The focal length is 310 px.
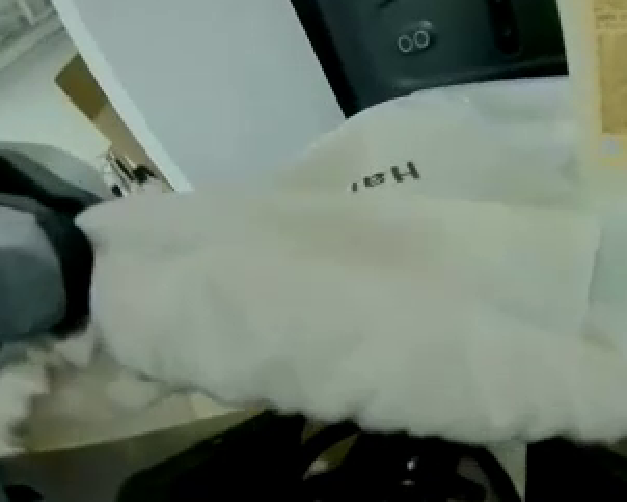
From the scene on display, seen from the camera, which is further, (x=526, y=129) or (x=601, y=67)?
(x=526, y=129)

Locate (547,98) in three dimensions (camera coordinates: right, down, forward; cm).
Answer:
(15.0, -10.8, 16.1)

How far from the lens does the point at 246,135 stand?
399mm

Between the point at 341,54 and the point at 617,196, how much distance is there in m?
0.458

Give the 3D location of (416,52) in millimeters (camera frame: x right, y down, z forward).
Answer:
(119, -261, 356)

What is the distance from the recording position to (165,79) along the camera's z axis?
33.4 centimetres

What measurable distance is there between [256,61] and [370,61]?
0.524 feet

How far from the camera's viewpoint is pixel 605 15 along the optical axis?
0.060 metres

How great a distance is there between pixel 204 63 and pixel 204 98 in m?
0.041

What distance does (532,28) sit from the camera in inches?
9.65

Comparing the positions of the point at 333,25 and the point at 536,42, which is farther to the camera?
the point at 333,25

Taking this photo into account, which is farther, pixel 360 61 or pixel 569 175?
pixel 360 61

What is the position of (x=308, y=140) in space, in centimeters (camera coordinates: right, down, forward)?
(-1.1, -15.7, 44.5)

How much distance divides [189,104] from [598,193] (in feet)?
1.305

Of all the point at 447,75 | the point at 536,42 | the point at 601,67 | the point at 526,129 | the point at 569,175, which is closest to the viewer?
the point at 601,67

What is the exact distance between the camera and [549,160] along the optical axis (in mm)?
138

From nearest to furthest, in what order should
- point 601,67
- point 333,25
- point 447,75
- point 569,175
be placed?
point 601,67 → point 569,175 → point 447,75 → point 333,25

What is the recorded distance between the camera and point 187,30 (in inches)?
12.91

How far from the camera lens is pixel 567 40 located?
0.260ft

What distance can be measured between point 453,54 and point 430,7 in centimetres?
6.5

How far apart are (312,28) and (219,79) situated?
207mm

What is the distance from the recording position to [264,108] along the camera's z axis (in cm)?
40.1

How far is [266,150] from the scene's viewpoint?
1.371 feet
